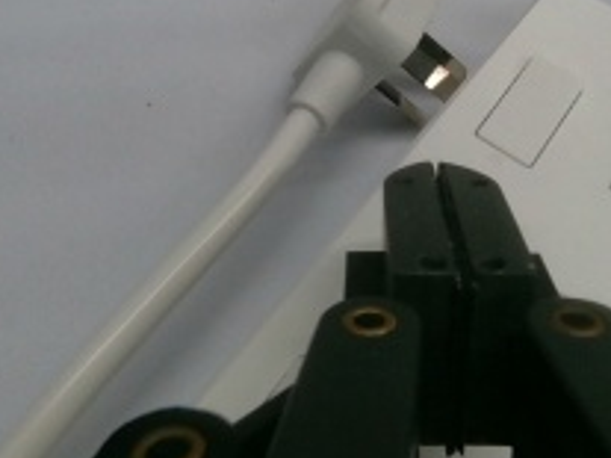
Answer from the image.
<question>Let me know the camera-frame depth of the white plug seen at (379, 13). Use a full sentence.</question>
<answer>From the lens, the white plug seen at (379, 13) is about 13.4 cm away.</answer>
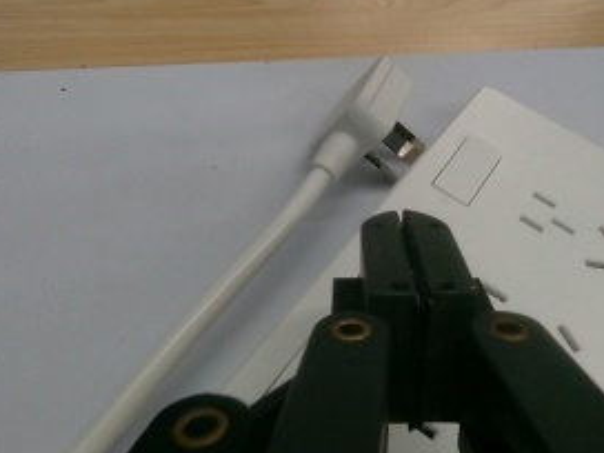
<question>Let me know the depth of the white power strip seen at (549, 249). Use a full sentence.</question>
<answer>From the lens, the white power strip seen at (549, 249) is about 14.2 cm away.</answer>
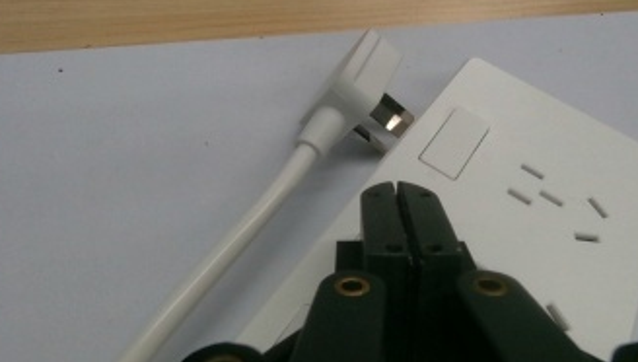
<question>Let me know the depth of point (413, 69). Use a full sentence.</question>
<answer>From the lens, point (413, 69) is about 19.9 cm away.</answer>
